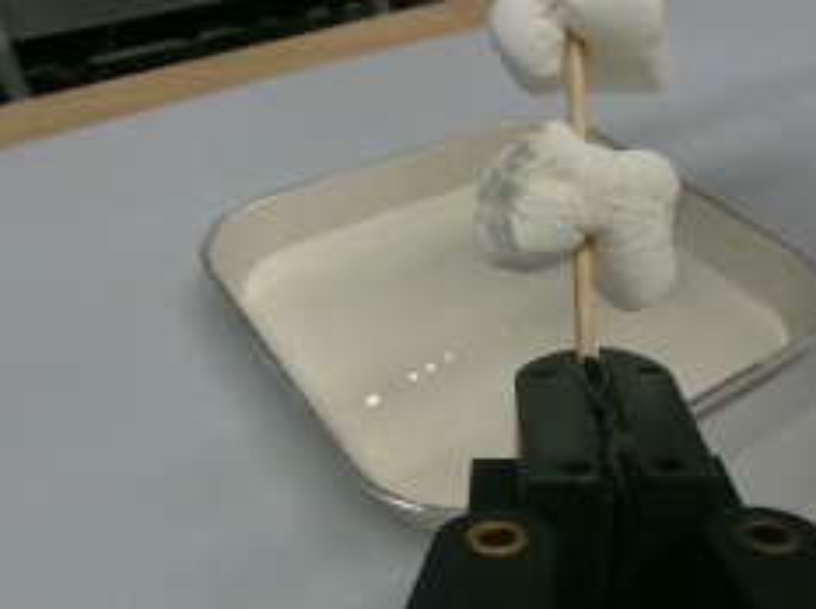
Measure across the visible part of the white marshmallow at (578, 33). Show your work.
Physical size ≈ 3.7 cm
Opposite edges: (492, 33), (663, 33)
Size in pixels = 663 - 492 = 171 px
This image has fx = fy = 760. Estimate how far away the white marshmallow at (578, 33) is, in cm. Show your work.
Depth = focal length × physical size / size in pixels = 760 × 3.7 / 171 = 16.4 cm
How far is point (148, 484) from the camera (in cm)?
18.9
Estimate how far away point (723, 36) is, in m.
0.40
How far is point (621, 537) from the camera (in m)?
0.08
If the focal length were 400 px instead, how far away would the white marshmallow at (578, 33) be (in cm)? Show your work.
Depth = focal length × physical size / size in pixels = 400 × 3.7 / 171 = 8.7 cm
